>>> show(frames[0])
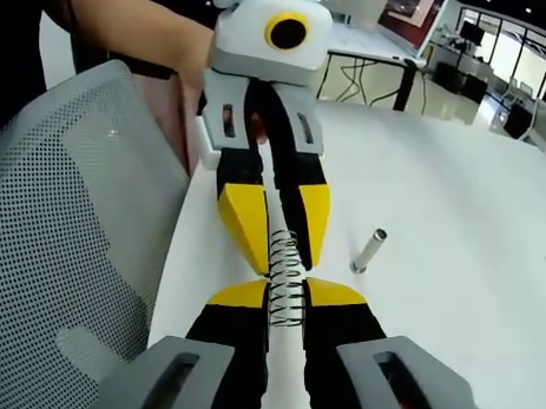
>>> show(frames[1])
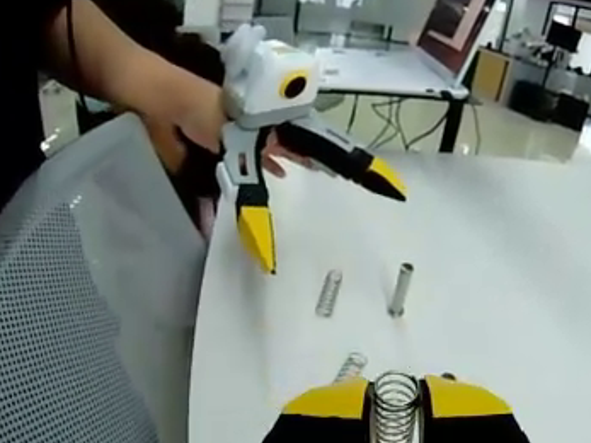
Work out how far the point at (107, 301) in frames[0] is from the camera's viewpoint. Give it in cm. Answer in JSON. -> {"estimate_cm": 16.7}
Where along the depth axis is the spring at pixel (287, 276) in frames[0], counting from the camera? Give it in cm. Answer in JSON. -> {"estimate_cm": 12.3}
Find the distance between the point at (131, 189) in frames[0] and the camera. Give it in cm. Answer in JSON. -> {"estimate_cm": 21.5}
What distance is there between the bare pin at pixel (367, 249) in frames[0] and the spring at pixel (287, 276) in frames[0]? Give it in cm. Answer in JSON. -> {"estimate_cm": 11.5}
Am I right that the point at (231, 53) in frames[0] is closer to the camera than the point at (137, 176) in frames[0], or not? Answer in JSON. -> {"estimate": true}
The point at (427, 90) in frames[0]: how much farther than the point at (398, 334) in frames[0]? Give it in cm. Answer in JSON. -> {"estimate_cm": 302.4}
